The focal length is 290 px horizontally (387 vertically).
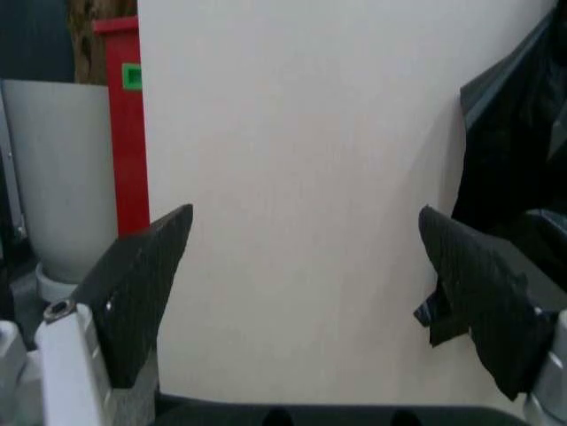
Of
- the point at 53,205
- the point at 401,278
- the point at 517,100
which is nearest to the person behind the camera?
the point at 517,100

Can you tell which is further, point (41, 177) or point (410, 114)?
point (41, 177)

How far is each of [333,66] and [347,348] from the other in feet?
1.050

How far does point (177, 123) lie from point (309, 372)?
0.366 m

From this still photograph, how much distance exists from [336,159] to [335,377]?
0.892 feet

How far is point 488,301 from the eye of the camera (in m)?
0.085

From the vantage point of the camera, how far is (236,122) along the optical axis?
0.413 m

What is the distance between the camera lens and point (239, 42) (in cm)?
39.8

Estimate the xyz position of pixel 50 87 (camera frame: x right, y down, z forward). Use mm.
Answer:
(-450, -187, 545)

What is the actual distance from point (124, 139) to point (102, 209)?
0.376 ft

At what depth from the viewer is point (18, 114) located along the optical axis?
560mm

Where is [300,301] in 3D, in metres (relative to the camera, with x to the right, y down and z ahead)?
(0.028, 0.098, 0.444)

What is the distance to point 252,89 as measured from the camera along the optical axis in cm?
40.3

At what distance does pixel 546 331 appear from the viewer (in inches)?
2.77

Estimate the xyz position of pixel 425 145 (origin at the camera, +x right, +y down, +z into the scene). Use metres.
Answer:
(0.188, -0.071, 0.376)

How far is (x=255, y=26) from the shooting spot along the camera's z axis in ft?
1.286

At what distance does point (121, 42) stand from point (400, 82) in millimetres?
492

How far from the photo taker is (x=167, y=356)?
0.500 metres

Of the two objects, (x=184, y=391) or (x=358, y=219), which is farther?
(x=184, y=391)

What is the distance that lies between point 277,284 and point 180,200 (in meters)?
0.180

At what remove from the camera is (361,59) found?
375 millimetres

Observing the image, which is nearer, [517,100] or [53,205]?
[517,100]

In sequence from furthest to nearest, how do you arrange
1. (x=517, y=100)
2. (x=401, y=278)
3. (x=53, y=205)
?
(x=53, y=205) → (x=401, y=278) → (x=517, y=100)
